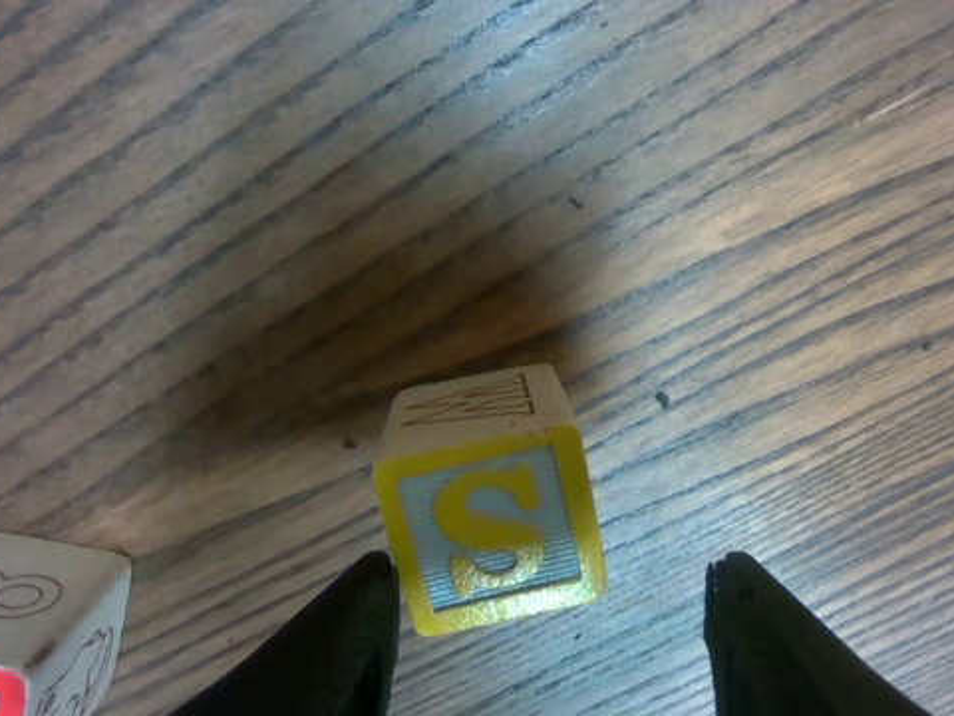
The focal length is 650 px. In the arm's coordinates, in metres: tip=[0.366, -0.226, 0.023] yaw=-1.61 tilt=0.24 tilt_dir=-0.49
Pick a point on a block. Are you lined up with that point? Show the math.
Block: at (479, 476)
Spot straight below the gripper: (540, 588)
Offset right in the picture: about -0.009 m
Offset up in the picture: about 0.019 m
Picture right, in the arm's axes = (cos(yaw), sin(yaw)) = (cos(-1.61), sin(-1.61)) = (-0.039, -0.999)
Picture up, in the arm's axes = (-sin(yaw), cos(yaw)) = (0.999, -0.039)
Move = offset right * picture right + offset up * picture up = -0.009 * (-0.039, -0.999) + 0.019 * (0.999, -0.039) = (0.019, 0.008) m
New position = tip + move = (0.366, -0.226) + (0.019, 0.008) = (0.385, -0.218) m
Length of the move = sqrt(0.019^2 + 0.008^2) = 0.021 m
Lined up (within 0.02 m)? 0.021 >= 0.02, so no
